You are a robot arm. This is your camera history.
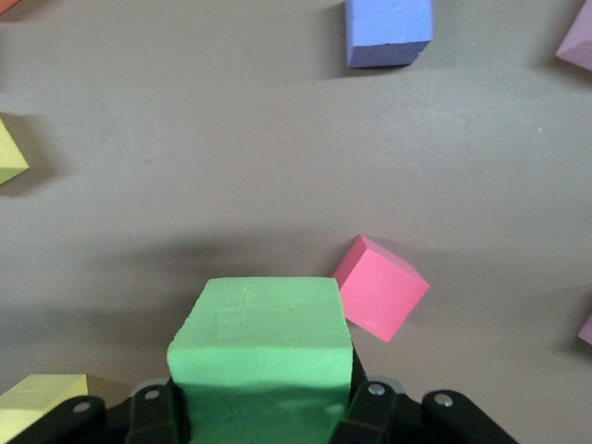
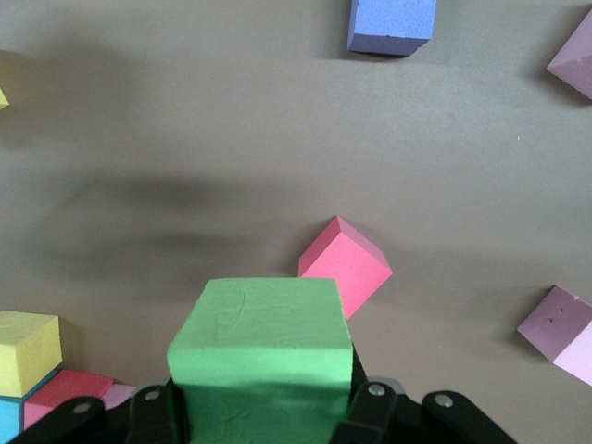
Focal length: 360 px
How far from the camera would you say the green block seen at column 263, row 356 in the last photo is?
0.111 metres.
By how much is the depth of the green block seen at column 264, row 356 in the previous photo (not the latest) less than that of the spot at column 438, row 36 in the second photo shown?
0.205 metres.
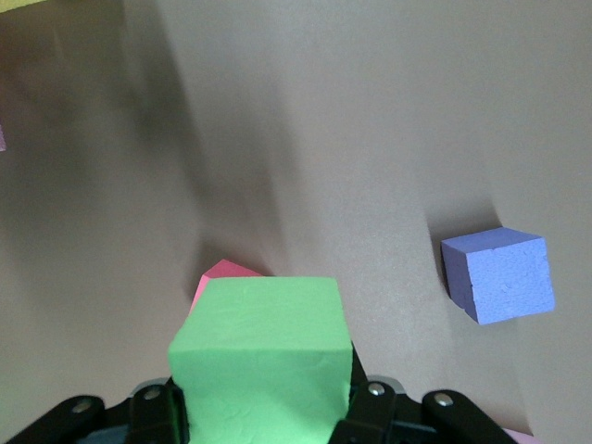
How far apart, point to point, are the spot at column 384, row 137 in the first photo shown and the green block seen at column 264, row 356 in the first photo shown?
0.264 metres.
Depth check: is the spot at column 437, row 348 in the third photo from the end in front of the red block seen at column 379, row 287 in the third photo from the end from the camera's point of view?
Nope.
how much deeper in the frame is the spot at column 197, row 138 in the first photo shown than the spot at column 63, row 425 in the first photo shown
0.248 metres.
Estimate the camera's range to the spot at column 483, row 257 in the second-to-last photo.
0.361 metres.
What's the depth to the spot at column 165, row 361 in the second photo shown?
0.408 metres.
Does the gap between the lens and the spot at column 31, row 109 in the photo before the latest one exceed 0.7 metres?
Nope.
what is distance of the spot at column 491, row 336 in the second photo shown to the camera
0.380 metres.
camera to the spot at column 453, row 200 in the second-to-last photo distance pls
0.350 metres.
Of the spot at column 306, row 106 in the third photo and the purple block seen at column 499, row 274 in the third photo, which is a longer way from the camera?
The spot at column 306, row 106 in the third photo.
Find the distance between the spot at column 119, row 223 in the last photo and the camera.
0.342 metres.
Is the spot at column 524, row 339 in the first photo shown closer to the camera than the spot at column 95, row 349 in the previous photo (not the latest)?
Yep.
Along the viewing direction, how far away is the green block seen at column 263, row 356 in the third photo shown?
0.112 metres.
